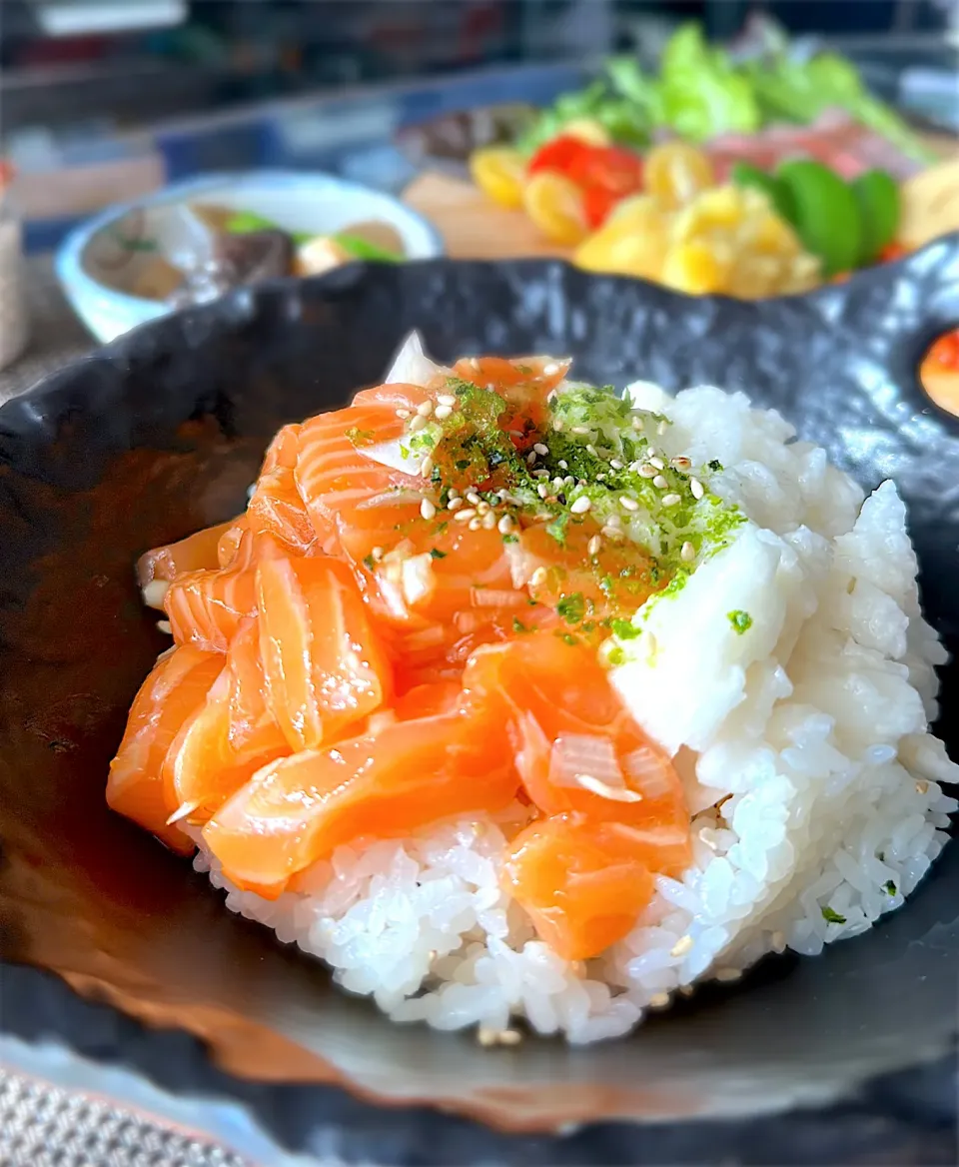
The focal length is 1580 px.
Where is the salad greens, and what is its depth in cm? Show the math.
Pixel: (721, 97)
Edge pixels: (542, 111), (889, 108)
Size in the image = √((889 - 542)² + (111 - 108)²) = 347 px
Physical size ≈ 15.0 cm
Distance = focal length × physical size / size in the image = 1580 × 15.0 / 347 = 68.3 cm
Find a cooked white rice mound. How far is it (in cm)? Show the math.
Pixel: (738, 751)
Edge pixels: (401, 1020), (914, 560)
Size in the image = √((914 - 401)² + (1020 - 560)²) = 689 px
Physical size ≈ 12.5 cm
Distance = focal length × physical size / size in the image = 1580 × 12.5 / 689 = 28.7 cm
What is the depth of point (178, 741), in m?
0.292
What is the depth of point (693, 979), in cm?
28.0
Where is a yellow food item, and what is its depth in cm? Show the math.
Pixel: (703, 247)
Edge pixels: (584, 240), (818, 261)
Size in the image = √((818 - 584)² + (261 - 240)²) = 235 px
Physical size ≈ 6.9 cm
Distance = focal length × physical size / size in the image = 1580 × 6.9 / 235 = 46.4 cm
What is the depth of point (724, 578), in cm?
28.4
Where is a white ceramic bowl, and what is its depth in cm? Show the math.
Pixel: (263, 192)
Edge pixels: (60, 272), (396, 199)
Size in the image = √((396 - 60)² + (272 - 199)²) = 344 px
Physical size ≈ 9.9 cm
Distance = focal length × physical size / size in the image = 1580 × 9.9 / 344 = 45.5 cm
